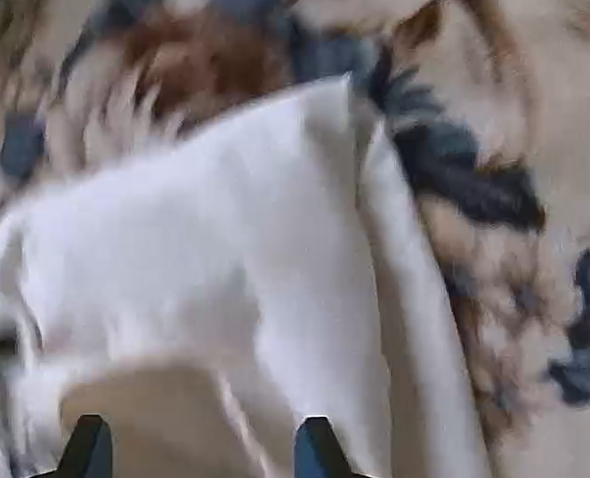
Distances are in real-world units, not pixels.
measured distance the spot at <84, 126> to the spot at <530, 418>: 245 millimetres
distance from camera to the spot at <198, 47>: 230 millimetres
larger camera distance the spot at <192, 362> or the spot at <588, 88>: the spot at <192, 362>
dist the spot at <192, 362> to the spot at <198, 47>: 137 millimetres
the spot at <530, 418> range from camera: 168 millimetres
